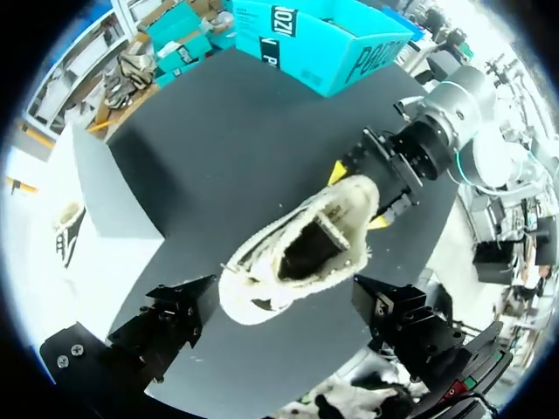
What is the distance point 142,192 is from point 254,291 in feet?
0.82

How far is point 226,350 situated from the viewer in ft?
0.76

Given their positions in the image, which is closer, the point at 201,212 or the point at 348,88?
the point at 201,212

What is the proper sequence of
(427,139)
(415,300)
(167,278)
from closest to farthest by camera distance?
(415,300) → (427,139) → (167,278)

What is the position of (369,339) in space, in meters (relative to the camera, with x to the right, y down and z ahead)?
(0.162, 0.236, 0.264)

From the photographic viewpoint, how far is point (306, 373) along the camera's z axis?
242 millimetres

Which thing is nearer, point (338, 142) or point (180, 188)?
point (180, 188)

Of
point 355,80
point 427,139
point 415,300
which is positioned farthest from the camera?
point 355,80

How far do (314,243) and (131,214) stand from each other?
26.1 centimetres

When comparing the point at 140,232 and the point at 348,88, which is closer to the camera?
the point at 140,232

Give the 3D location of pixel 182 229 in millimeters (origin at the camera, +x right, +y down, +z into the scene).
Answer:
(-155, 22, 249)

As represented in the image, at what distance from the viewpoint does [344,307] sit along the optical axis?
0.868 ft

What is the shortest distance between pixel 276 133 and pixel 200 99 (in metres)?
0.17

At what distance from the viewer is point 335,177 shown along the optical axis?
247 mm

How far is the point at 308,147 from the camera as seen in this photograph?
0.29 metres

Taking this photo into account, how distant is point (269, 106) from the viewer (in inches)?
11.50

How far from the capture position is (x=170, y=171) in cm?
25.6

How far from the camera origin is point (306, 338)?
0.25 metres

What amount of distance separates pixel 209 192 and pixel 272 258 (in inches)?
6.02

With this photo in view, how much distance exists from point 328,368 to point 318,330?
103 millimetres

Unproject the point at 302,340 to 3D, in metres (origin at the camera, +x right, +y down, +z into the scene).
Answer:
(0.029, 0.204, 0.250)

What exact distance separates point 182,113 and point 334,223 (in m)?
0.33

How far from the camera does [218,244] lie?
25.3 cm
